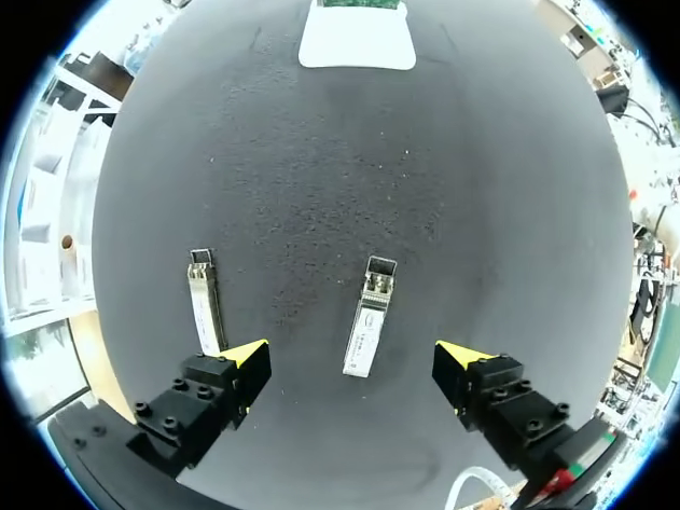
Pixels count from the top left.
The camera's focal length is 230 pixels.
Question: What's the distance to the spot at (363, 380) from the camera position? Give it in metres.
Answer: Maybe 0.115 metres.

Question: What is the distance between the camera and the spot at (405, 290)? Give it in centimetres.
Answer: It's 11.4 centimetres away.

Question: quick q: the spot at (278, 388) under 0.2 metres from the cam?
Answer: Yes.

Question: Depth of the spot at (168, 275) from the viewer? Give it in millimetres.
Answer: It's about 118 millimetres away.

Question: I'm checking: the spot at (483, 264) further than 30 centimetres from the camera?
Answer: No.

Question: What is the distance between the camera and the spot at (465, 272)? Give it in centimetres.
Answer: Estimated at 11.2 centimetres.

